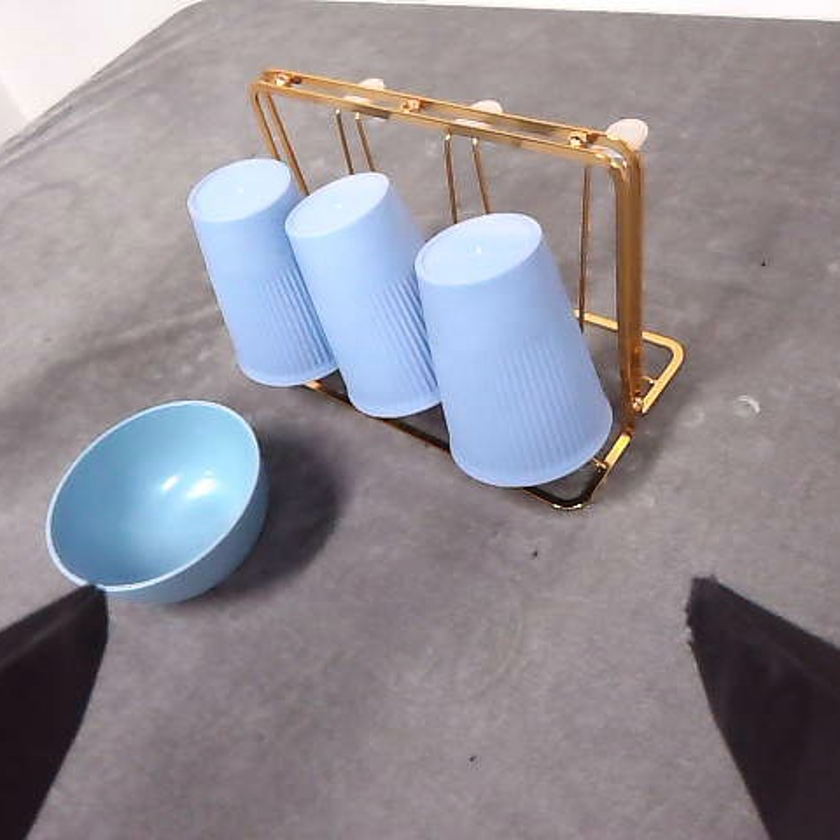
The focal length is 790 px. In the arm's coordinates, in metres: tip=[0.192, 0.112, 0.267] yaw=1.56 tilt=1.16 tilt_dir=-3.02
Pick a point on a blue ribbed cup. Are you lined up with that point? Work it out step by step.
Blue ribbed cup: pixel (529, 412)
Going straight down, the gripper lands: below the picture
Gap right in the picture ≈ 0.017 m
Gap up in the picture ≈ 0.178 m
Picture right, in the arm's axes = (cos(yaw), sin(yaw)) = (cos(1.56), sin(1.56)) = (0.011, 1.000)
Picture up, in the arm's axes = (-sin(yaw), cos(yaw)) = (-1.000, 0.011)
Move = gap right * picture right + gap up * picture up = 0.017 * (0.011, 1.000) + 0.178 * (-1.000, 0.011) = (-0.178, 0.019) m
Goal = tip + move = (0.192, 0.112) + (-0.178, 0.019) = (0.014, 0.131) m
Length of the move = sqrt((-0.178)^2 + 0.019^2) = 0.179 m
Lined up (within 0.02 m)? 0.179 >= 0.02, so no
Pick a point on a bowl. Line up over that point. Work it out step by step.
Bowl: pixel (160, 506)
Going straight down, the gripper lands: below the picture
Gap right in the picture ≈ -0.206 m
Gap up in the picture ≈ 0.221 m
Picture right, in the arm's axes = (cos(yaw), sin(yaw)) = (cos(1.56), sin(1.56)) = (0.011, 1.000)
Picture up, in the arm's axes = (-sin(yaw), cos(yaw)) = (-1.000, 0.011)
Move = gap right * picture right + gap up * picture up = -0.206 * (0.011, 1.000) + 0.221 * (-1.000, 0.011) = (-0.223, -0.204) m
Goal = tip + move = (0.192, 0.112) + (-0.223, -0.204) = (-0.031, -0.092) m
Length of the move = sqrt((-0.223)^2 + (-0.204)^2) = 0.302 m
Lined up before the move (within 0.02 m)? 0.302 >= 0.02, so no
